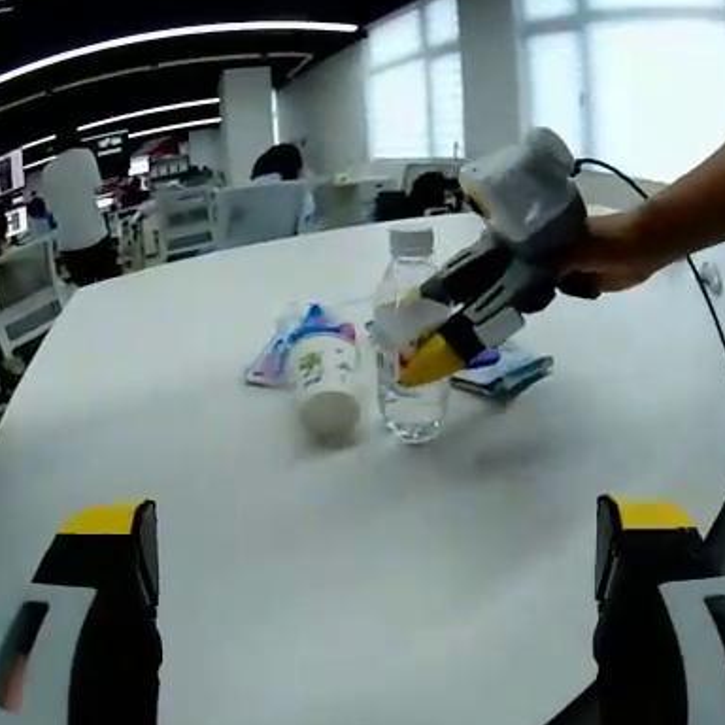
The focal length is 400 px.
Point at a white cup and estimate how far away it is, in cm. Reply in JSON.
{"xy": [321, 361], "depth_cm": 35.1}
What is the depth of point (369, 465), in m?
0.31
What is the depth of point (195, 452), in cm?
33.0
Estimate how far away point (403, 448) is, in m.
0.33
